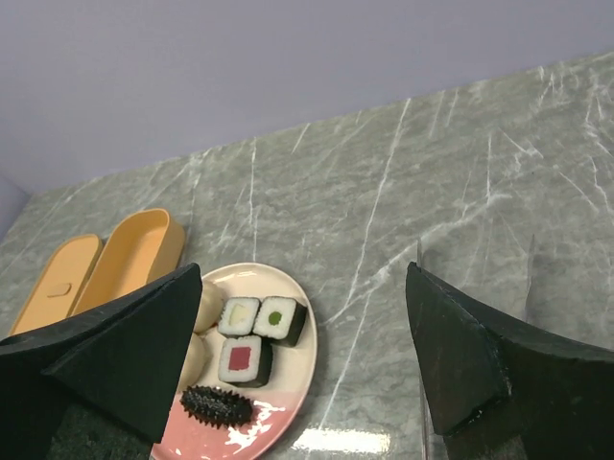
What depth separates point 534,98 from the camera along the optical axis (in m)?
0.440

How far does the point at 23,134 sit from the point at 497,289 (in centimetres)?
78.7

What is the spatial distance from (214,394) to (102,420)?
0.936 ft

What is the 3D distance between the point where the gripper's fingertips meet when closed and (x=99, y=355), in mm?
80

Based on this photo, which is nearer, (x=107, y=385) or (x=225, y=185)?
(x=107, y=385)

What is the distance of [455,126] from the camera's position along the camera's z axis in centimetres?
45.9

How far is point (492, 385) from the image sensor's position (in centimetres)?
7.5

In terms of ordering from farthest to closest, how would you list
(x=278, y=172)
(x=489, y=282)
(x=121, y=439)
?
(x=278, y=172)
(x=489, y=282)
(x=121, y=439)

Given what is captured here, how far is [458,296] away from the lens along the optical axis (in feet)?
0.352

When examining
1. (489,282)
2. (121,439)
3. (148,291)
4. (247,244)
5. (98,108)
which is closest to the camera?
(121,439)

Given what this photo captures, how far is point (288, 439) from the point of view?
322 millimetres

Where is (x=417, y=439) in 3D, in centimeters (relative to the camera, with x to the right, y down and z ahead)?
(7.9, 16.3, 28.7)

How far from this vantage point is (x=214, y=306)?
0.402 metres

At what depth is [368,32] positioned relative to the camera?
1.506 ft

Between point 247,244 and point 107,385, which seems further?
point 247,244

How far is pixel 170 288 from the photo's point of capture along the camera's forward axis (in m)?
0.120

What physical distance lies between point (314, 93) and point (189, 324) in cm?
45.9

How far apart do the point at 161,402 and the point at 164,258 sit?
14.83 inches

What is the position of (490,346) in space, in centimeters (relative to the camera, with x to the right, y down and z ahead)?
(3.6, 2.4, 7.6)

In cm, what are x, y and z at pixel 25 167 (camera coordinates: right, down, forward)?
(-56.8, -11.9, 73.4)

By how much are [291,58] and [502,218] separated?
0.331 m

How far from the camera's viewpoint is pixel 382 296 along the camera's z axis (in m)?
0.367

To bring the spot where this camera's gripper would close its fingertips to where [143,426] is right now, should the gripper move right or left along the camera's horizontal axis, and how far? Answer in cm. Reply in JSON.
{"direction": "left", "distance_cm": 4.2}

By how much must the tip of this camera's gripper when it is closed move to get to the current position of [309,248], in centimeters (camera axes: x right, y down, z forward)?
(0.0, 0.6, 28.4)

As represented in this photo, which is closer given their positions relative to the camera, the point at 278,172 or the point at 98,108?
the point at 278,172

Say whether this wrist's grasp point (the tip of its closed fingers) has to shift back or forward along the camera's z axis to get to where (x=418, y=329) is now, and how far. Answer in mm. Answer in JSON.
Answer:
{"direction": "back", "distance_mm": 20}

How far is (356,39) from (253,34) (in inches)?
5.14
